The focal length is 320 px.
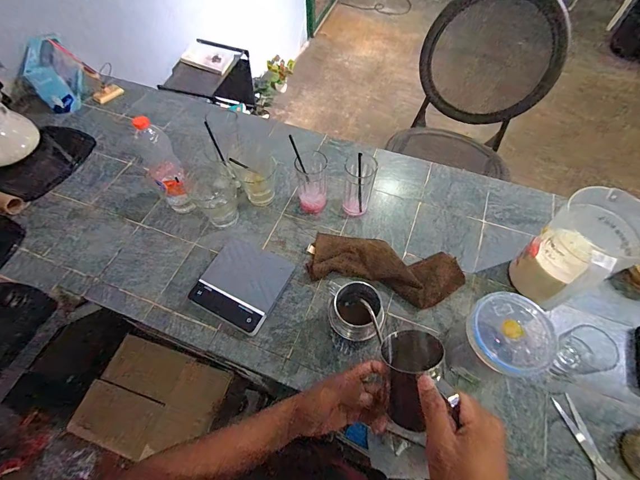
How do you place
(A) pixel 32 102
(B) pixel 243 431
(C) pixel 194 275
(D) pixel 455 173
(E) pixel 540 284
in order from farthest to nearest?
(A) pixel 32 102 > (D) pixel 455 173 > (C) pixel 194 275 > (E) pixel 540 284 > (B) pixel 243 431

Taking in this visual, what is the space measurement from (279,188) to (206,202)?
182 millimetres

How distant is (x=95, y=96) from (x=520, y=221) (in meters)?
1.27

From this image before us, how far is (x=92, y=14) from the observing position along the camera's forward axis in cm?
131.9

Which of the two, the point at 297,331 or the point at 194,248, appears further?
the point at 194,248

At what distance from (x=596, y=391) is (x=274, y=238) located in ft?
2.19

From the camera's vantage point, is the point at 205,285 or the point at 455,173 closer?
the point at 205,285

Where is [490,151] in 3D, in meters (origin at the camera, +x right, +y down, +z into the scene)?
(0.645, -0.334, 1.210)

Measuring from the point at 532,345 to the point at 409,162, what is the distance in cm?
54.7

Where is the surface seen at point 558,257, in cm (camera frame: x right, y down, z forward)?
(39.2, 2.9, 52.6)

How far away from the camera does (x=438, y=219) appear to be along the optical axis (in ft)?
2.47

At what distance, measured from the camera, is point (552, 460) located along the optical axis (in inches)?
20.21

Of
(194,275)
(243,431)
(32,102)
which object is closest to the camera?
(243,431)

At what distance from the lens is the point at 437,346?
0.36 meters

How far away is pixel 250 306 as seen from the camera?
629 mm

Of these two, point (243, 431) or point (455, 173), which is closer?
point (243, 431)

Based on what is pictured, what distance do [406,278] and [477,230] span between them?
234 mm

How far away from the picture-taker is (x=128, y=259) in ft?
2.36

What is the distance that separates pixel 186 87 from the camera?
59.28 inches

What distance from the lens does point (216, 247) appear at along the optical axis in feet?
2.32

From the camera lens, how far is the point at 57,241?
2.430ft

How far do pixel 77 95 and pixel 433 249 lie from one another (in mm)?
1161

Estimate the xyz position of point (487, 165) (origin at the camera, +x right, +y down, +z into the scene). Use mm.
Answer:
(640, -286, 1225)
